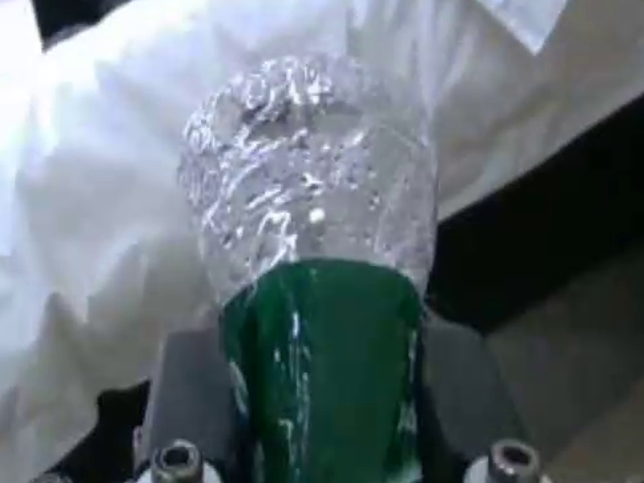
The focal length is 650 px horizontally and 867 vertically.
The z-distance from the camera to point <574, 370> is 0.843 m.
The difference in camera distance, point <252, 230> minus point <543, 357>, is -0.686 m.
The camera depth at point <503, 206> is 0.704 m.
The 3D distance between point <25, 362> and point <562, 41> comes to 0.520 m.
